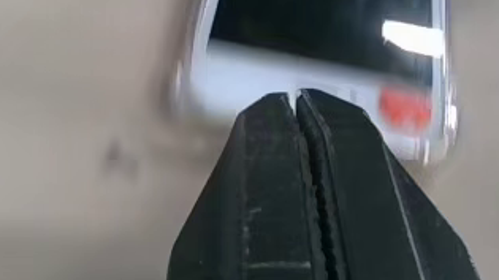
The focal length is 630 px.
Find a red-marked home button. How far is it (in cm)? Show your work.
Position in the image: (406, 111)
Opposite edges: (379, 106), (432, 116)
Size in pixels = √((432 - 379)² + (116 - 106)²) = 54 px
True size ≈ 1.1 cm
Distance from the camera = focal length · true size / size in pixels = 630 · 1.1 / 54 = 12.8 cm
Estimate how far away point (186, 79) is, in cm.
12.7
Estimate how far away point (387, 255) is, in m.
0.061
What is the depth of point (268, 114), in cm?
8.4
